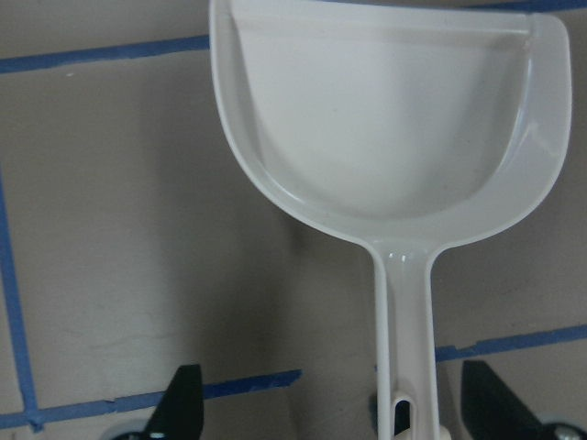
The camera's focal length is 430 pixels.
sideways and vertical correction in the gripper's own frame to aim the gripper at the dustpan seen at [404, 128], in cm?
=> right 6.4cm, up 10.7cm
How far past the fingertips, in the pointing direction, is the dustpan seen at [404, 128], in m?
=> approximately 0.155m
